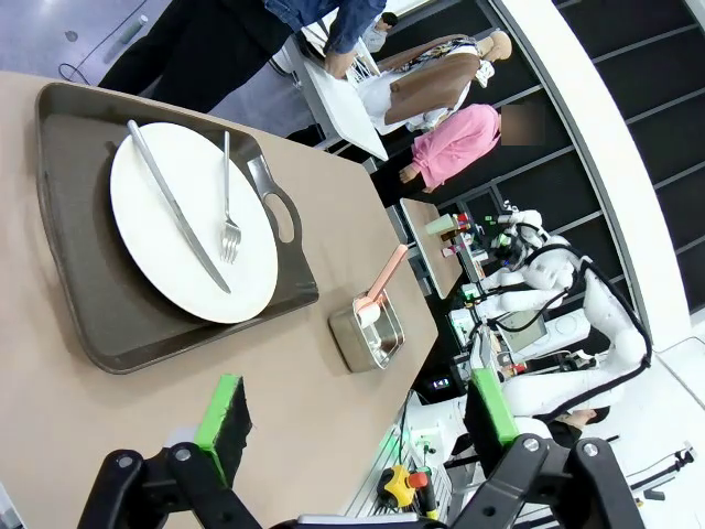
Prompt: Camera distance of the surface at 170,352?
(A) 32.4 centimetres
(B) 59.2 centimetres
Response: A

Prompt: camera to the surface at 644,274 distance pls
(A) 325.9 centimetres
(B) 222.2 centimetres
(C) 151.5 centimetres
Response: A

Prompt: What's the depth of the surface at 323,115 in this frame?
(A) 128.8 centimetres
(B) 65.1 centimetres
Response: A

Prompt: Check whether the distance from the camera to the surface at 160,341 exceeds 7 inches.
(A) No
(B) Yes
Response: B

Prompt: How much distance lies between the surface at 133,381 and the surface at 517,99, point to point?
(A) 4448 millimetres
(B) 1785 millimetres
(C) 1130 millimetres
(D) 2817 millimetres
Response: A

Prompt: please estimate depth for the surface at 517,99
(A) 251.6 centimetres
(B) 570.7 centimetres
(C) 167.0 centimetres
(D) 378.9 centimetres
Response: D

